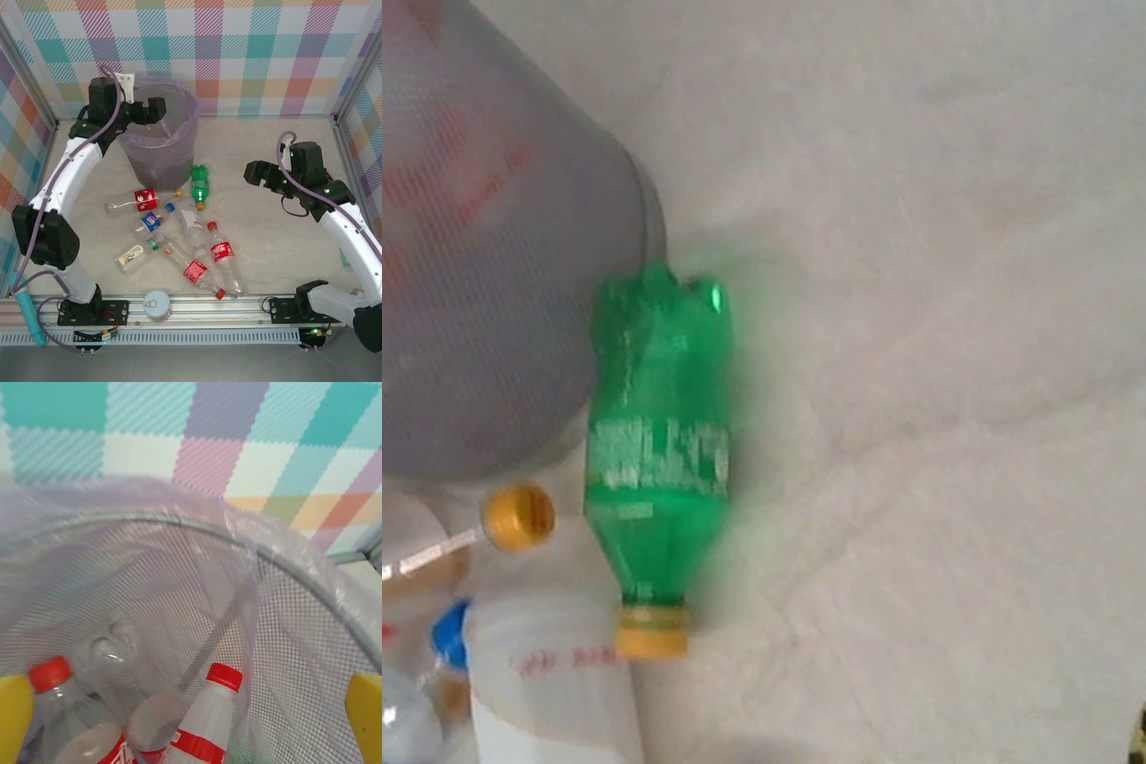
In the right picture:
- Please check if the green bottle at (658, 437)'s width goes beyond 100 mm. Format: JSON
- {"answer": false}
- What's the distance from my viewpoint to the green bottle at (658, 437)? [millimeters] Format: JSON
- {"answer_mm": 336}
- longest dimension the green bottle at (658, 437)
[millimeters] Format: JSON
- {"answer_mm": 157}
